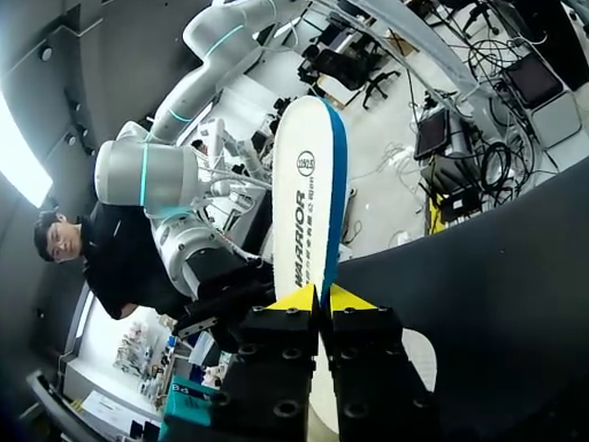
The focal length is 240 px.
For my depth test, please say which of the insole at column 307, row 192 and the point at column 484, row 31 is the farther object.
point at column 484, row 31
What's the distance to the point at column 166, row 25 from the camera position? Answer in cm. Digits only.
258.8
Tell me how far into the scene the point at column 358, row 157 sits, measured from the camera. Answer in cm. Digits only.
240.1
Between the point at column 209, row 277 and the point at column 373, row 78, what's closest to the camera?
point at column 209, row 277
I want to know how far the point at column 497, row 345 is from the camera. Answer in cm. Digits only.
11.3
